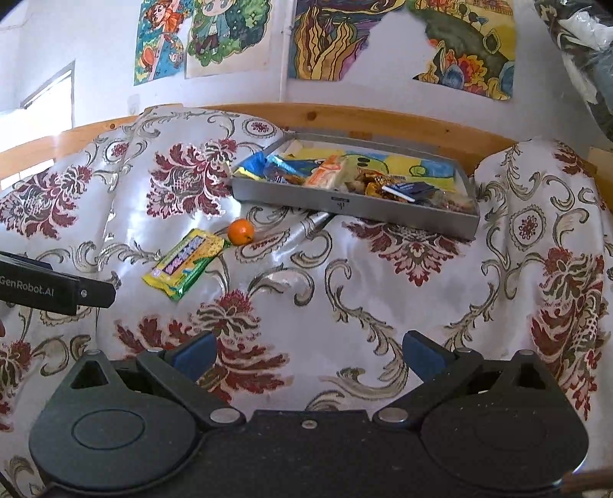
(1) With the packet near (187,262) as zero, what's the depth of point (390,97) in centimeters? Digits only.
Solution: 22.3
(2) Depth reading at point (190,334) in centimeters? Digits only.
Solution: 25.4
(3) Relative to the camera, is point (110,199) nearer than point (331,312)? (Y/N)
Solution: N
